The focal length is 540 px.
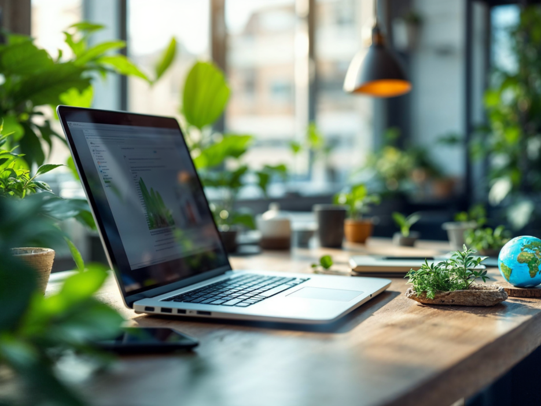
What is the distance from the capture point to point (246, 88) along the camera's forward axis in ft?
12.6

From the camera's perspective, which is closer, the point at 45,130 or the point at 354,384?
the point at 354,384

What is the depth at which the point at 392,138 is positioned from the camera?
4866 millimetres

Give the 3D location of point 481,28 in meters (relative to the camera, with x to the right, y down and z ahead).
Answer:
(1.86, -1.54, 4.75)

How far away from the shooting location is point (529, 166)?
3.69 m

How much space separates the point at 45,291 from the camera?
3.04 ft

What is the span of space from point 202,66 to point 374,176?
2930 mm

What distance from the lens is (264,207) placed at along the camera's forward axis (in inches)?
137

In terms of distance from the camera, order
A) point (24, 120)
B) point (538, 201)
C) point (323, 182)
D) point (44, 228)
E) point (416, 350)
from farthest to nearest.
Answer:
point (323, 182) → point (538, 201) → point (24, 120) → point (416, 350) → point (44, 228)

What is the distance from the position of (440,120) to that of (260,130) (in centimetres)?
207

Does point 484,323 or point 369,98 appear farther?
point 369,98

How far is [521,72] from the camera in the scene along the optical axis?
3.67m

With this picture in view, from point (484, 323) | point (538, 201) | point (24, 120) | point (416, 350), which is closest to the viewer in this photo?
point (416, 350)

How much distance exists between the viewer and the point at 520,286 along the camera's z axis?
2.99 ft

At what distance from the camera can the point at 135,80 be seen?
3.00 metres

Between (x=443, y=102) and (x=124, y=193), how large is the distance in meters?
4.74

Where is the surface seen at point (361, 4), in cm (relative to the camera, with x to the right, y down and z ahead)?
(82, -179, 486)

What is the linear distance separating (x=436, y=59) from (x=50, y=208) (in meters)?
5.01

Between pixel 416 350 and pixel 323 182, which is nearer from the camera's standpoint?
pixel 416 350

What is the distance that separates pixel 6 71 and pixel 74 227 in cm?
100

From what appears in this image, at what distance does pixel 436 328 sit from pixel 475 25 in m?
4.72

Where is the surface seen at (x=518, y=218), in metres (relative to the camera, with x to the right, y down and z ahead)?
(1.60, 0.10, 3.47)

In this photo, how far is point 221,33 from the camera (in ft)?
11.4
